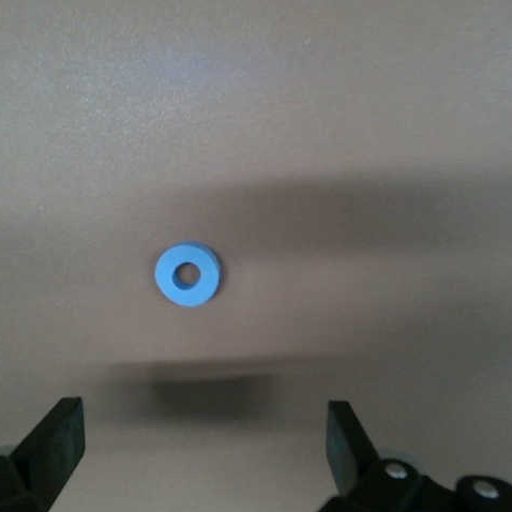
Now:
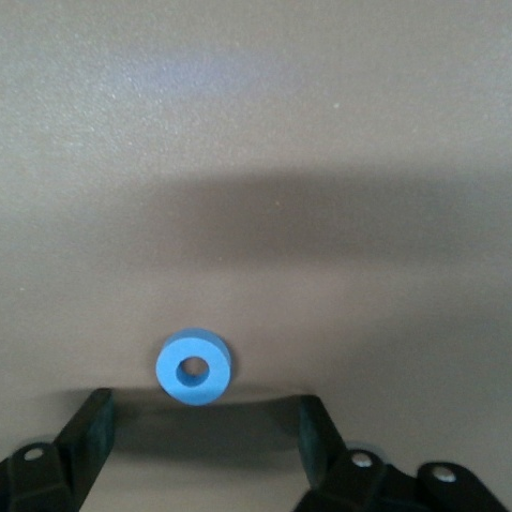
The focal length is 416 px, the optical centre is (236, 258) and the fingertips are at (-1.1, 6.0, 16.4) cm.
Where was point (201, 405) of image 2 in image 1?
[192, 307]
